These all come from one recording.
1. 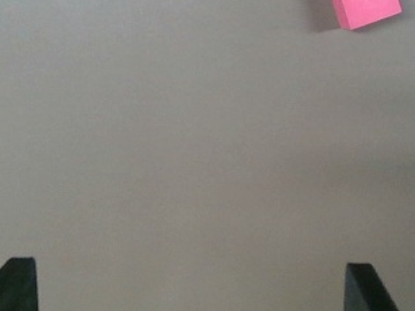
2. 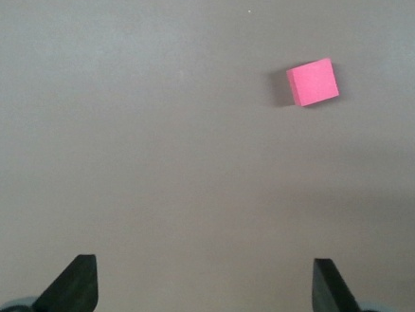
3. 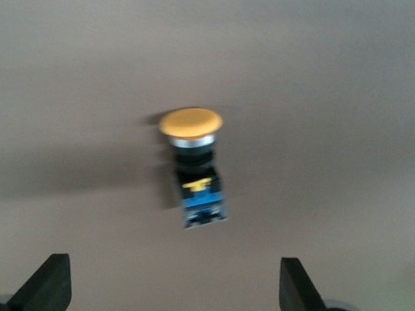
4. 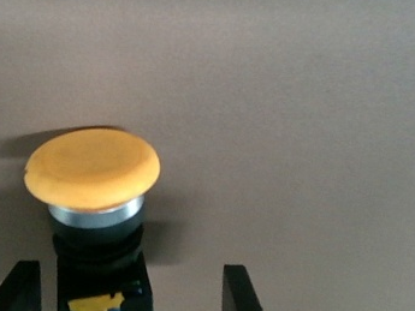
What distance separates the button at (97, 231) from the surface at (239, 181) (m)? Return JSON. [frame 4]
{"result_m": 0.063}

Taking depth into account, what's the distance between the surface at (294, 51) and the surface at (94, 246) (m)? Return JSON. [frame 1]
{"result_m": 0.367}

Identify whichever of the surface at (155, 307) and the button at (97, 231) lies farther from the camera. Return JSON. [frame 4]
{"result": "surface at (155, 307)"}

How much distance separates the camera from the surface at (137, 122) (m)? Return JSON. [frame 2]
{"result_m": 0.637}

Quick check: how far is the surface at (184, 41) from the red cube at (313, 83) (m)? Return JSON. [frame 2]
{"result_m": 0.222}

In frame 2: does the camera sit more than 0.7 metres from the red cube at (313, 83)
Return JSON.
{"result": false}

